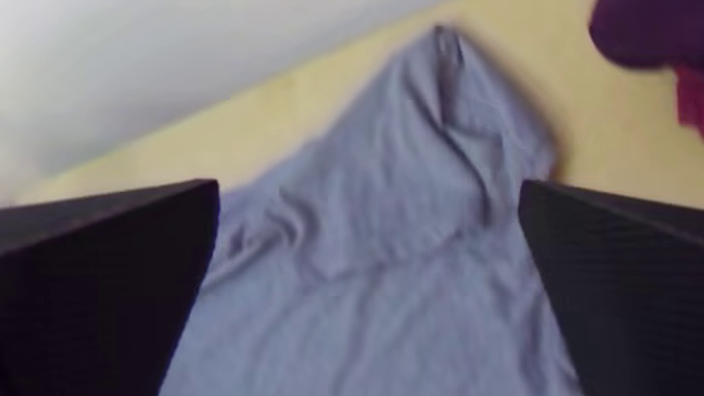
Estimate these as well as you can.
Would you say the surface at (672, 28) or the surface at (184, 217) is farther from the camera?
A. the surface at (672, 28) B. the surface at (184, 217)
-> A
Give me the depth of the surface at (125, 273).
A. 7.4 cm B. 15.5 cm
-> A
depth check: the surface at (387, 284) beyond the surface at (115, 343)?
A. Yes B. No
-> A
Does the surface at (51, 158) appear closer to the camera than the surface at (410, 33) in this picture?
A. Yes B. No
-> B
